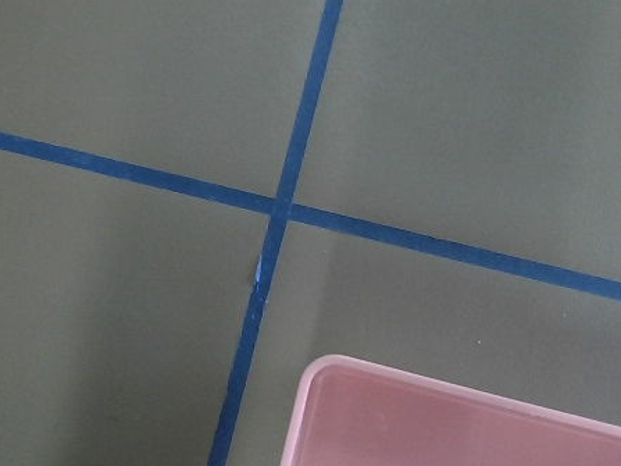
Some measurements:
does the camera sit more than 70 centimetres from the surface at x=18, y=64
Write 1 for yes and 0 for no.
0
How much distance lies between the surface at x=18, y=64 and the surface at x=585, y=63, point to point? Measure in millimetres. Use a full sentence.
The segment joining the surface at x=18, y=64 and the surface at x=585, y=63 has a length of 336 millimetres.
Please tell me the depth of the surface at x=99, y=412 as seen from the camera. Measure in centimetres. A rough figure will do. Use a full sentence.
Measured from the camera, the surface at x=99, y=412 is 36 centimetres away.
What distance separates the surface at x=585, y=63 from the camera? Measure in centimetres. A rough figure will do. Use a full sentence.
The z-distance from the camera to the surface at x=585, y=63 is 39 centimetres.
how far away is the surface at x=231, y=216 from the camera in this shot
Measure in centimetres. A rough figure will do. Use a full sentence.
The surface at x=231, y=216 sits 37 centimetres from the camera.
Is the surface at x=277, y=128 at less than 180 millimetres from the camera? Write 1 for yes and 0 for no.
0
